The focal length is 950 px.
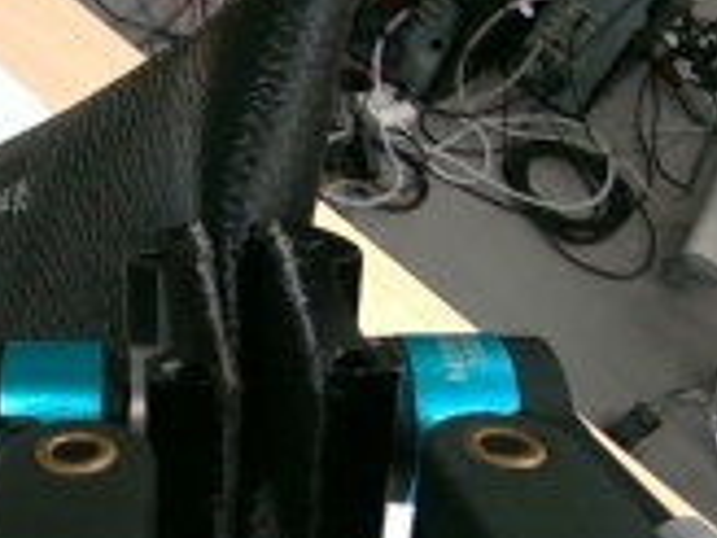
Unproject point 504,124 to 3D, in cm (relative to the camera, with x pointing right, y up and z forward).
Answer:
(21.3, 21.7, 156.3)

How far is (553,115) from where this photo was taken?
1610mm

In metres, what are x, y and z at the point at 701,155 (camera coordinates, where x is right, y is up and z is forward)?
(0.543, 0.179, 1.720)

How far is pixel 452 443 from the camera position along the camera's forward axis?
7.8cm

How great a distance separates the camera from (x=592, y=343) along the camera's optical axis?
1.355 meters

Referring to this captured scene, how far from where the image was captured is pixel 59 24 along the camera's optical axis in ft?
1.368

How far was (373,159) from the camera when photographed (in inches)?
56.82

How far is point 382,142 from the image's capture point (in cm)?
145.9

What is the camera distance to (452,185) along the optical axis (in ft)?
4.793

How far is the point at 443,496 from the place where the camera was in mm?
75

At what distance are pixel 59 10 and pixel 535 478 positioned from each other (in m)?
0.402

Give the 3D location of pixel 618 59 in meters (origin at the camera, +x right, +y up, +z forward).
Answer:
(0.374, 0.309, 1.565)

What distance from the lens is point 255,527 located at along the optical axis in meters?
0.099

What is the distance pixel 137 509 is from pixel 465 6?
142.2 centimetres
